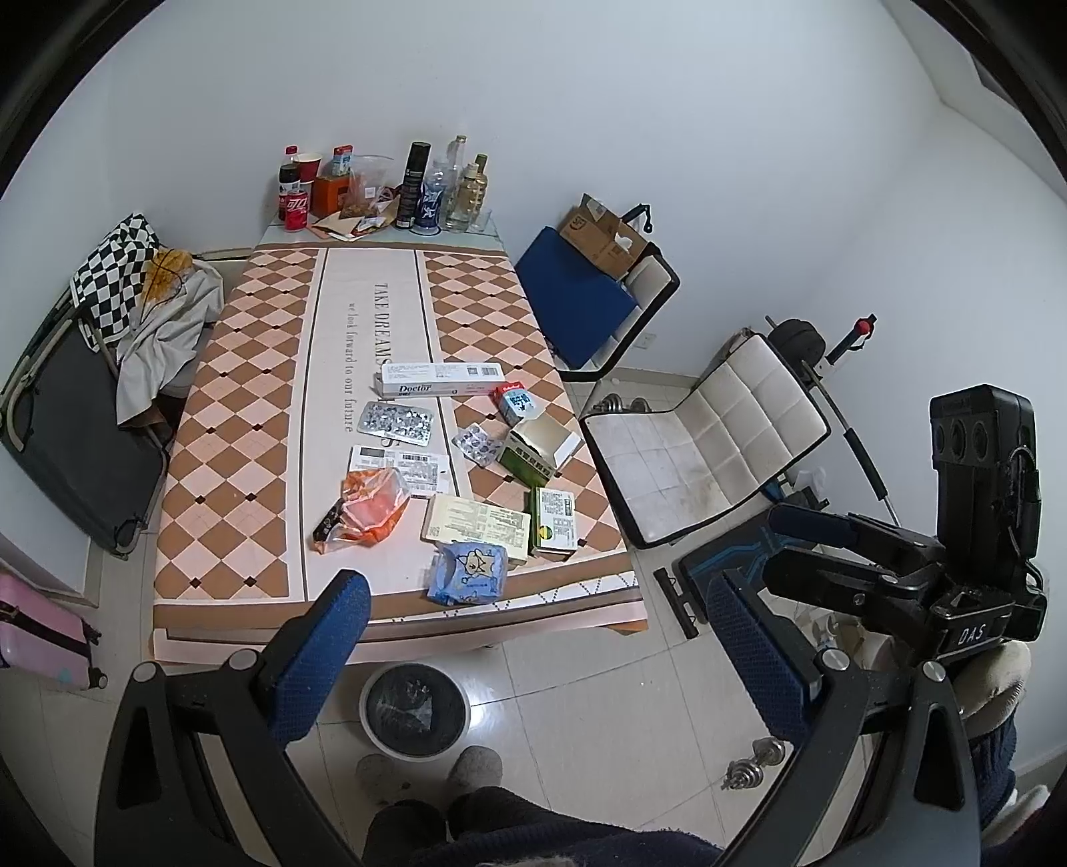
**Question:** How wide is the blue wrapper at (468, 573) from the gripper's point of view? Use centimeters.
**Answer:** The real-world width of the blue wrapper at (468, 573) is close to 9.4 cm.

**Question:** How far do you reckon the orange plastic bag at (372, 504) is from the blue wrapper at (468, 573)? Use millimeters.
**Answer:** A string stretched from the orange plastic bag at (372, 504) to the blue wrapper at (468, 573) would measure 147 mm.

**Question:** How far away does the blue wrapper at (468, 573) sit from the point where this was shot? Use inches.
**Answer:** The camera is separated from the blue wrapper at (468, 573) by 19.4 in.

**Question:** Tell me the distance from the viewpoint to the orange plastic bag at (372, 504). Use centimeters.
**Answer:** Seen from the camera, the orange plastic bag at (372, 504) lies at a depth of 47.5 cm.

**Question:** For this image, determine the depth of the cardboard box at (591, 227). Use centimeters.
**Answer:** The depth of the cardboard box at (591, 227) is 113.5 cm.

